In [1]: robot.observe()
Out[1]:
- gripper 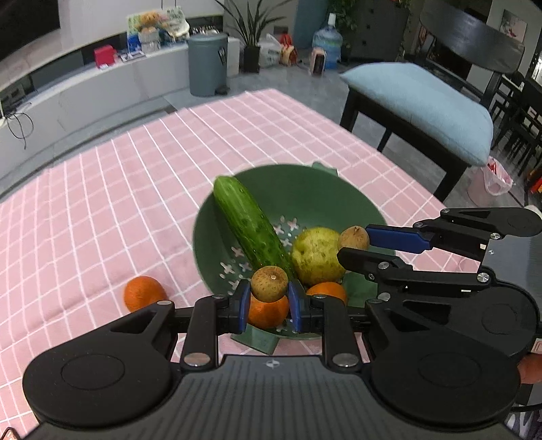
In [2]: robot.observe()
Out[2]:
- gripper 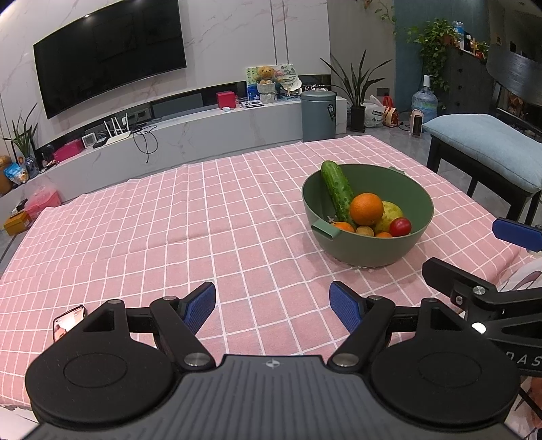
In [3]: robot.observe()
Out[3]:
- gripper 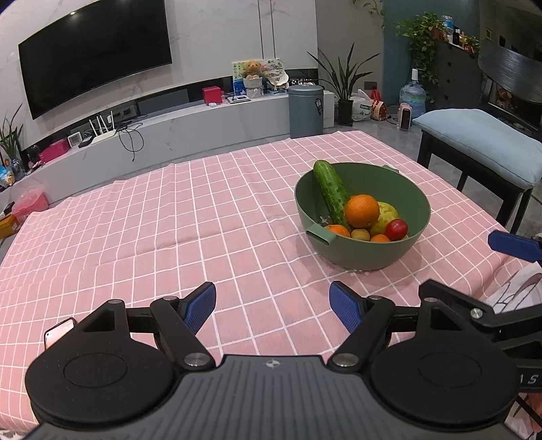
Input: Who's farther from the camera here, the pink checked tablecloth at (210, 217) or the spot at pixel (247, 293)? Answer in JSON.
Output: {"value": "pink checked tablecloth at (210, 217)"}
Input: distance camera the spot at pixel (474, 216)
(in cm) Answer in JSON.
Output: {"value_cm": 39.2}
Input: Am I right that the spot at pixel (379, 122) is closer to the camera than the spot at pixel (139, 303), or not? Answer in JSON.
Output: {"value": false}
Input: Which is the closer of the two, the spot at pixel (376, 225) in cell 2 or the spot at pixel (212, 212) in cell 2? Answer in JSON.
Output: {"value": "spot at pixel (376, 225) in cell 2"}
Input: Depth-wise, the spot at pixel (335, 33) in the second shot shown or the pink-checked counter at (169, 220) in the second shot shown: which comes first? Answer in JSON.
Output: {"value": "pink-checked counter at (169, 220) in the second shot shown"}
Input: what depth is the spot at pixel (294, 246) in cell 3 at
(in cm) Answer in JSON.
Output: {"value_cm": 37.4}
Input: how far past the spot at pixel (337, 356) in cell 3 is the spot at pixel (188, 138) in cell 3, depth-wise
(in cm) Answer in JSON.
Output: {"value_cm": 156.4}
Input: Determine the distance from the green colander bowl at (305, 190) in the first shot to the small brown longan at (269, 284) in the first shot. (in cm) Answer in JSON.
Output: {"value_cm": 18.5}
